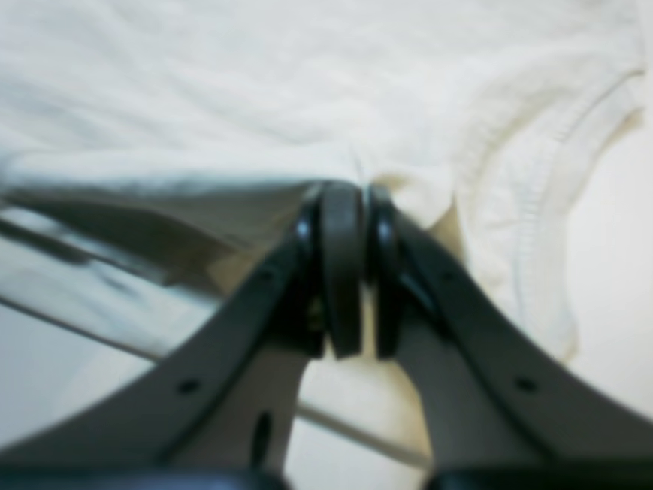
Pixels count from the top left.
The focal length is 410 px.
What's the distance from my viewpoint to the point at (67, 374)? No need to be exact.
Roughly 19 centimetres from the viewpoint.

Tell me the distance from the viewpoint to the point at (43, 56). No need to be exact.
About 21 centimetres.

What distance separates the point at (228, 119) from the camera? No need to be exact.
About 21 centimetres from the camera.

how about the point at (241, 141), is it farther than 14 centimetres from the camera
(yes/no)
Yes

